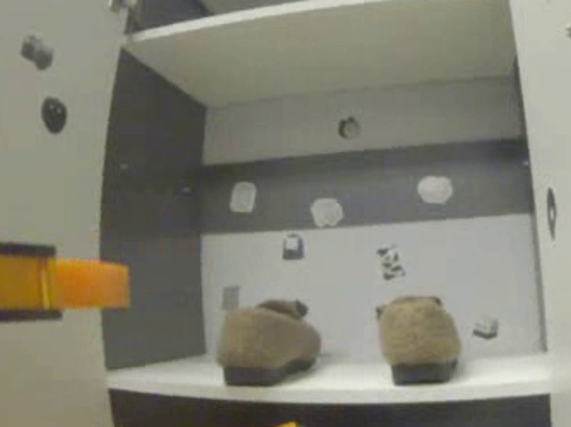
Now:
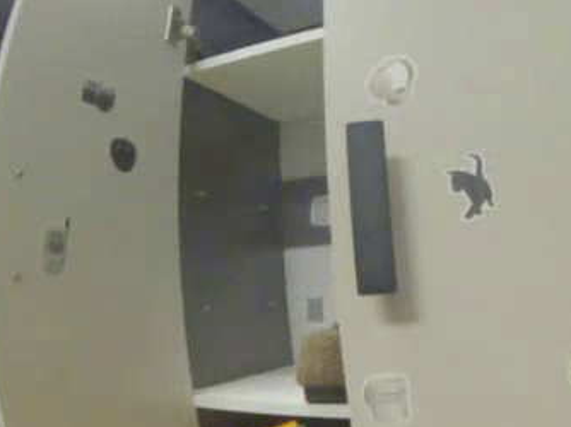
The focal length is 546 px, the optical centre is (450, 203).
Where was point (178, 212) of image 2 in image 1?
[101, 184]
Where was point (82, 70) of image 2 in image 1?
[26, 26]
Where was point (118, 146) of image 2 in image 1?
[50, 106]
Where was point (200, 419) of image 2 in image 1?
[113, 400]
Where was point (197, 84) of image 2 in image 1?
[132, 56]
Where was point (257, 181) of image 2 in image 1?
[180, 163]
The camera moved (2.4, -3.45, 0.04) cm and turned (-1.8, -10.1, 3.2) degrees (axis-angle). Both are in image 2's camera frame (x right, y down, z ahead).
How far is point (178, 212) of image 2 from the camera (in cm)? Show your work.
In image 1: (101, 184)
Lens distortion: too large to triangulate
Depth by eye ~ 60.1 cm
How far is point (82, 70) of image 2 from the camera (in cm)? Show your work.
In image 1: (26, 26)
Lens distortion: too large to triangulate
Depth by eye ~ 44.6 cm
